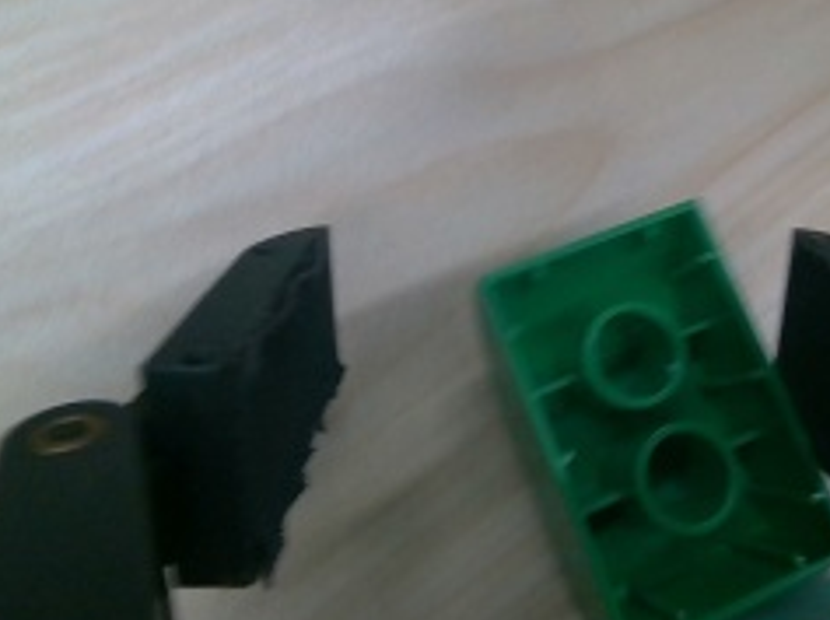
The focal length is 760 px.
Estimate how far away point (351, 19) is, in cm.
12.7
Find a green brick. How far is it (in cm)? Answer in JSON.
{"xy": [698, 516], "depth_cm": 9.4}
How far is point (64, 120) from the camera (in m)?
0.117
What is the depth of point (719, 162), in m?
0.130
